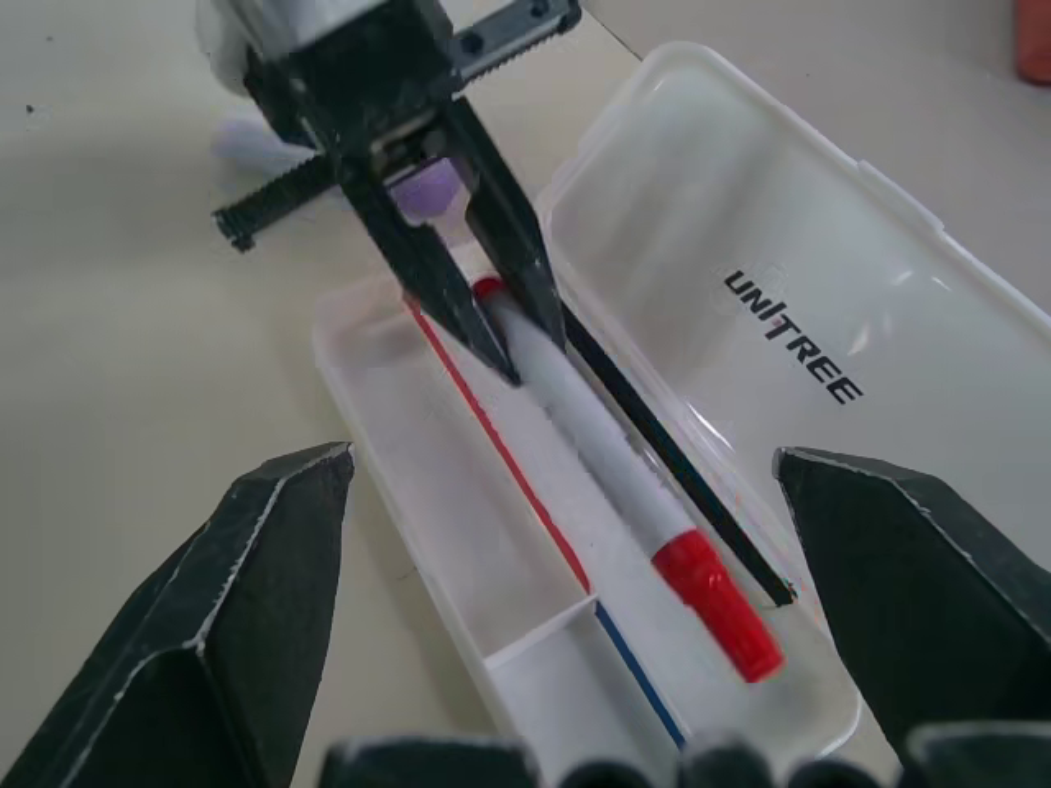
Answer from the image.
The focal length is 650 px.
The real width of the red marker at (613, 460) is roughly 12mm.
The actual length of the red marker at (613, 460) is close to 119mm.
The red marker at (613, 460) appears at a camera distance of 166mm.
